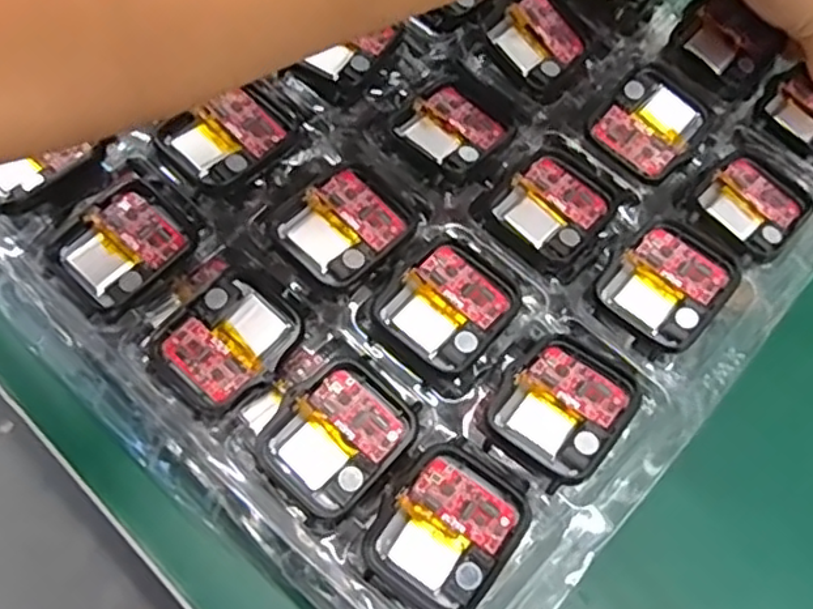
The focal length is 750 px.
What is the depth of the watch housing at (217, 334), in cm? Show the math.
Opposite edges: (171, 388), (281, 296)
Actual span: about 4.6 cm
Span in pixels = sqrt((281 - 171)^2 + (388 - 296)^2) = 143 px
Distance from the camera = focal length * actual span / span in pixels = 750 * 4.6 / 143 = 24.1 cm
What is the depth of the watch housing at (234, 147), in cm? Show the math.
Opposite edges: (171, 170), (291, 112)
Actual span: about 4.7 cm
Span in pixels = sqrt((291 - 171)^2 + (170 - 112)^2) = 133 px
Distance from the camera = focal length * actual span / span in pixels = 750 * 4.7 / 133 = 26.5 cm
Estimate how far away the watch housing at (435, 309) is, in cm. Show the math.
Opposite edges: (478, 258), (397, 355)
Actual span: about 4.1 cm
Span in pixels = sqrt((478 - 397)^2 + (355 - 258)^2) = 126 px
Distance from the camera = focal length * actual span / span in pixels = 750 * 4.1 / 126 = 24.4 cm
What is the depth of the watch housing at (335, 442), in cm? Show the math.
Opposite edges: (383, 387), (285, 494)
Actual span: about 4.5 cm
Span in pixels = sqrt((383 - 285)^2 + (494 - 387)^2) = 145 px
Distance from the camera = focal length * actual span / span in pixels = 750 * 4.5 / 145 = 23.3 cm
